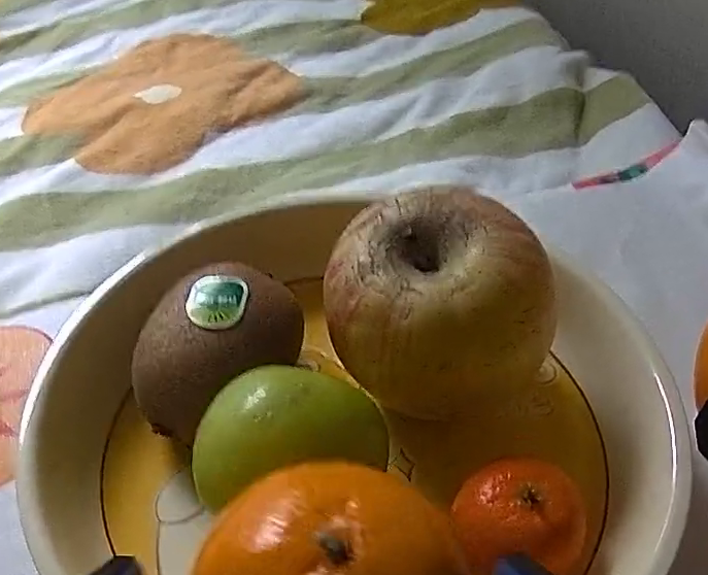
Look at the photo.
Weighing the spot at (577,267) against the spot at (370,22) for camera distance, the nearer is the spot at (577,267).
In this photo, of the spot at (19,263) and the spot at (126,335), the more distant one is the spot at (19,263).
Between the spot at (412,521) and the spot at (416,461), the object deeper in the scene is the spot at (416,461).
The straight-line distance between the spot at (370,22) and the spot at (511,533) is thirty-two inches.
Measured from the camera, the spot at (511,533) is seven inches away.
